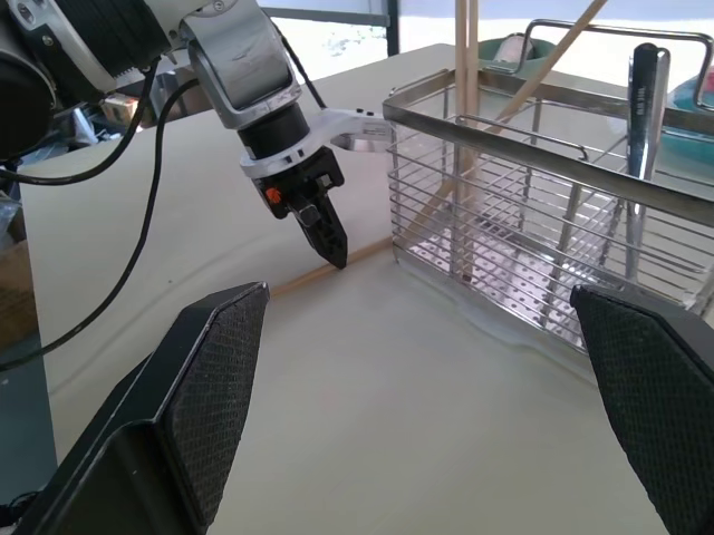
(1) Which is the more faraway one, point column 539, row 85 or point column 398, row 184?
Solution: point column 398, row 184
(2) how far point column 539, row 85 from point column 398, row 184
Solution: about 113 millimetres
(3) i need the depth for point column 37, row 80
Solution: about 234 millimetres
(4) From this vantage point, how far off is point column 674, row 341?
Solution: about 69 millimetres
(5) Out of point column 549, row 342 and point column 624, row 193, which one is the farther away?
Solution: point column 549, row 342
